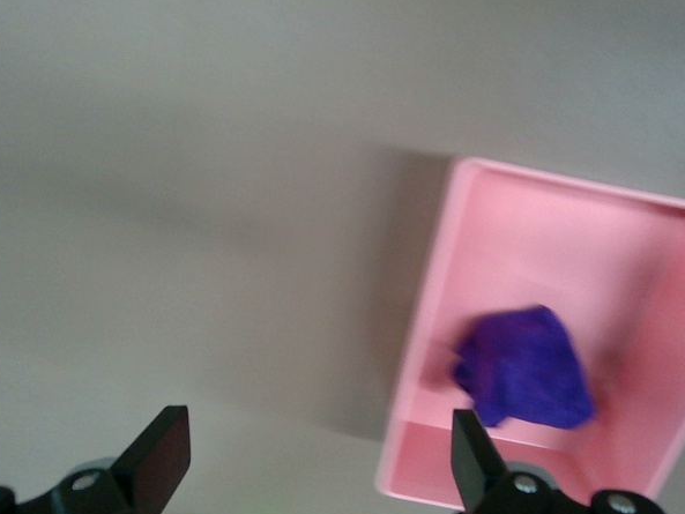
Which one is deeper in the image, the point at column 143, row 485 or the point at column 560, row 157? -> the point at column 560, row 157
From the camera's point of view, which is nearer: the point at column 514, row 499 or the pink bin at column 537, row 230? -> the point at column 514, row 499
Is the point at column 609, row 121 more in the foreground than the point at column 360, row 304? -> yes
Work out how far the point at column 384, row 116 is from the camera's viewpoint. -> 15.9 inches
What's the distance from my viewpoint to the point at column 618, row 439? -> 17.7 inches
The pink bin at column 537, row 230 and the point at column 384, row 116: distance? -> 7.2 inches
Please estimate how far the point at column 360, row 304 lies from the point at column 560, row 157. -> 9.4 inches
